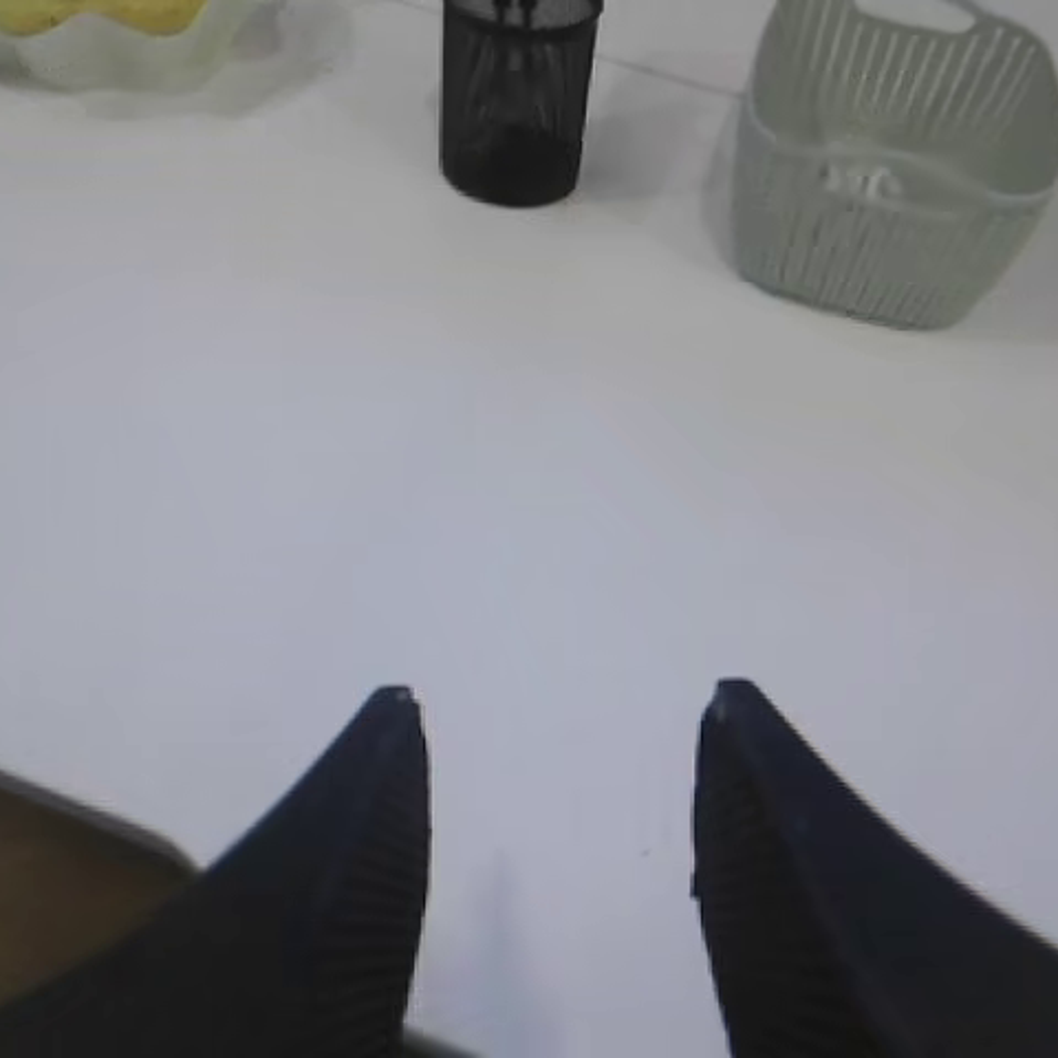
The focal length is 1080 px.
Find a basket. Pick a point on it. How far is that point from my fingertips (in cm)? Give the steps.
Where the fingertips would meet: pixel (557, 714), depth ≈ 12.1 cm
Basket: pixel (516, 56), depth ≈ 52.7 cm
Ahead = object depth - fingertip depth = 52.7 - 12.1 = 40.6 cm
Right of the fingertips ≈ -2.4 cm
Down from the fingertips ≈ -23.5 cm
Distance = √(ahead² + right² + down²) = √(40.6² + (-2.4)² + (-23.5)²) = 47.0 cm
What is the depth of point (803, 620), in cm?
42.3
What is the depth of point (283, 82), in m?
0.652
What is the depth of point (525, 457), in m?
0.466
